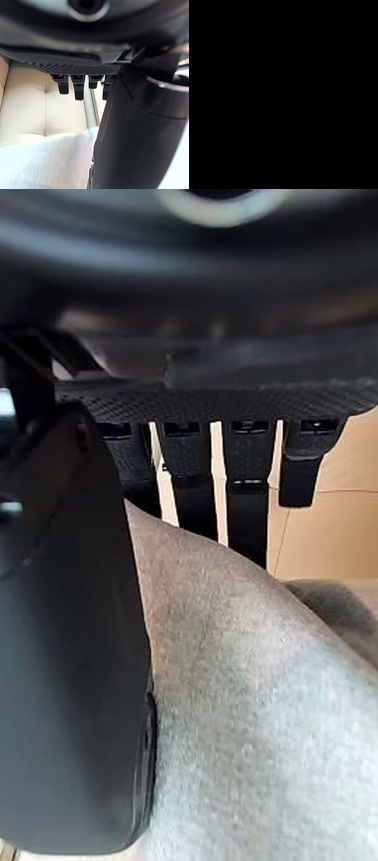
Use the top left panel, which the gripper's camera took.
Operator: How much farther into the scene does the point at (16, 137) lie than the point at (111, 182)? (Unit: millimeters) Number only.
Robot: 380
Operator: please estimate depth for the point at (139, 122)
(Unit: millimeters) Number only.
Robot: 52
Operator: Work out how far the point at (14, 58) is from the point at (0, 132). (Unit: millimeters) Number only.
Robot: 526
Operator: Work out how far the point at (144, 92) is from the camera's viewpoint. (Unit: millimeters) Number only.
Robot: 50
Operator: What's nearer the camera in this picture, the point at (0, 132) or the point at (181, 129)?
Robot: point at (181, 129)
